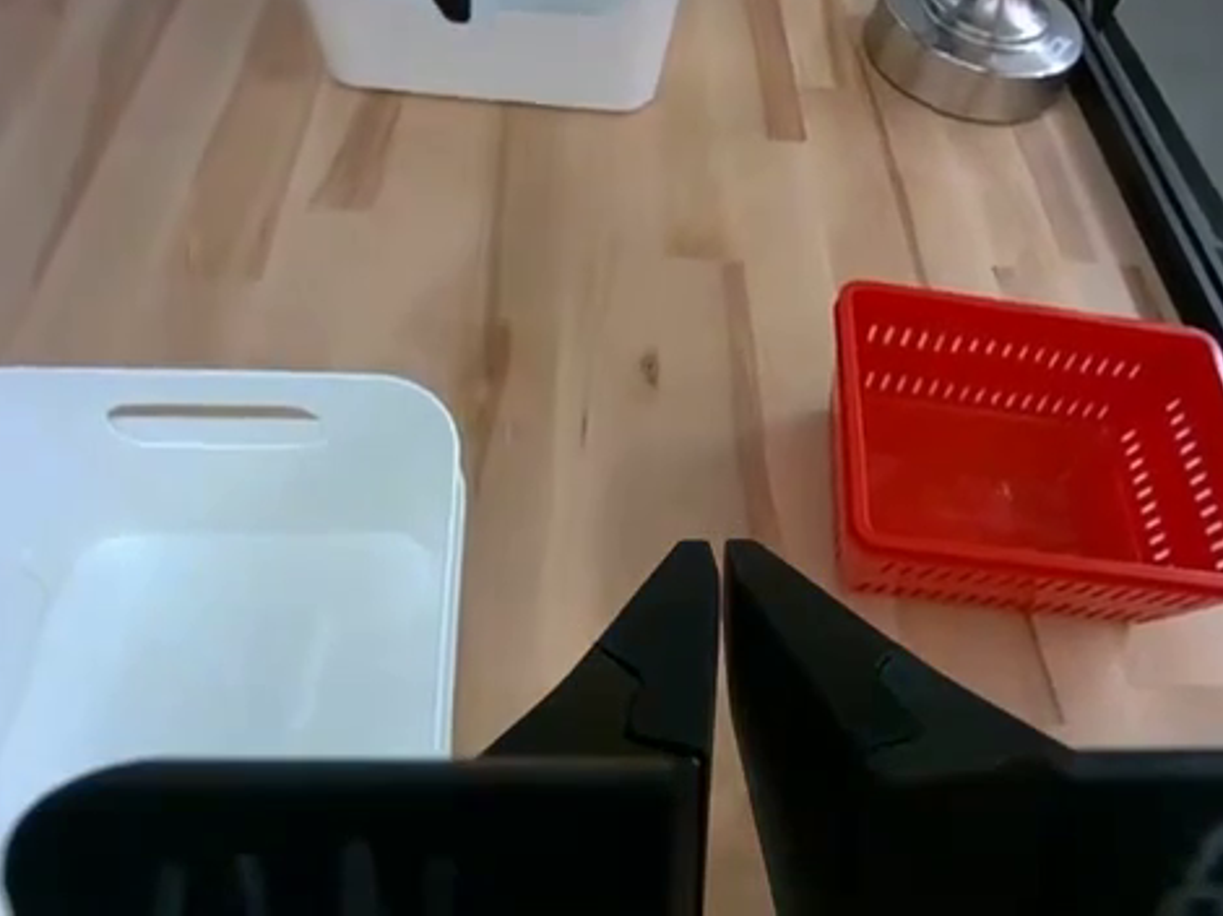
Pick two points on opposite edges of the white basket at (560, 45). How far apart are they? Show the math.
Real size ~ 17.6 cm
Edges: (323, 45), (667, 45)
Size in pixels = 667 - 323 = 344 px
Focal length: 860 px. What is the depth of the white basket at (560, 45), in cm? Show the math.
Depth = focal length * real size / size in pixels = 860 * 17.6 / 344 = 44.0 cm
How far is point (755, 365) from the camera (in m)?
0.38
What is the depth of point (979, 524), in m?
0.35
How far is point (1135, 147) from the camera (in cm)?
48.5
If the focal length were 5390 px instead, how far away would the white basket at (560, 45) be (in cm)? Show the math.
Depth = focal length * real size / size in pixels = 5390 * 17.6 / 344 = 275.8 cm
